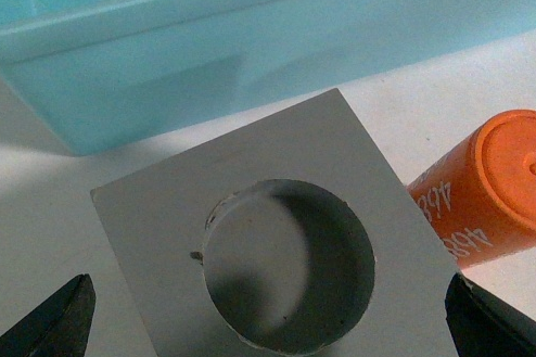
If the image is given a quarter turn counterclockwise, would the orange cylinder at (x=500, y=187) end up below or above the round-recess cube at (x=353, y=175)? above
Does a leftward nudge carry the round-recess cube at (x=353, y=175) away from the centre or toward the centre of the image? toward the centre
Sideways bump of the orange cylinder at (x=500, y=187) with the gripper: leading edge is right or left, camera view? right
